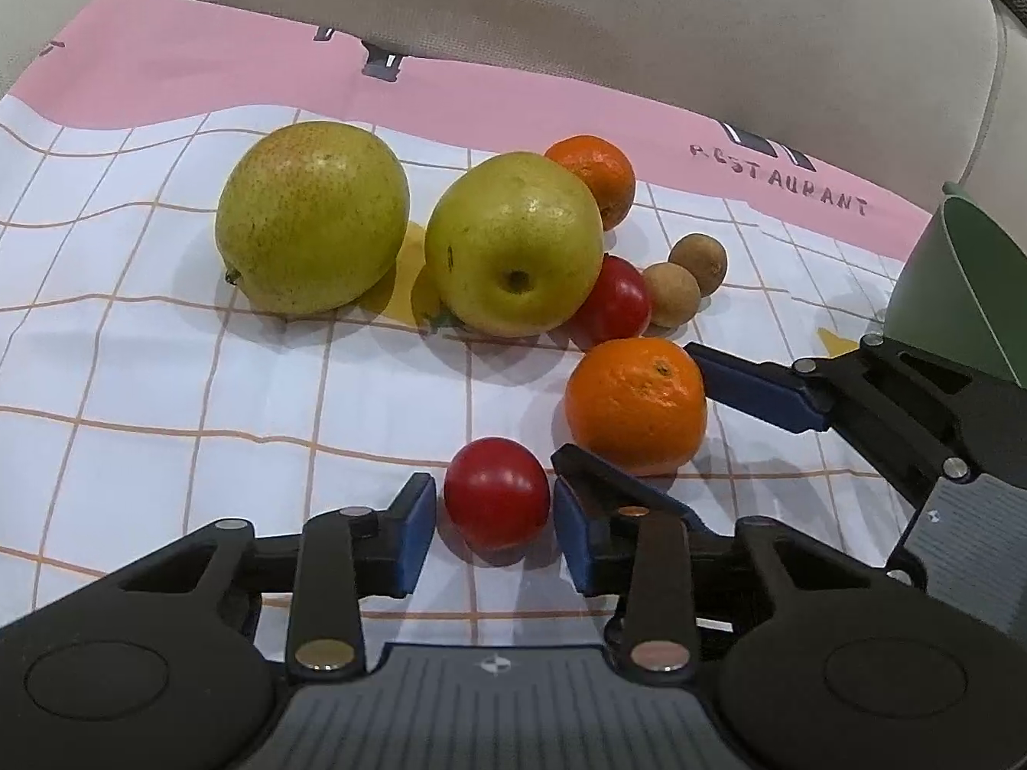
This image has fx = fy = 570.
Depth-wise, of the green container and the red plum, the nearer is the red plum.
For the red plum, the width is 0.03m.
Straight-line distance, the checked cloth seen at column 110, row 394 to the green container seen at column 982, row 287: 0.47m.
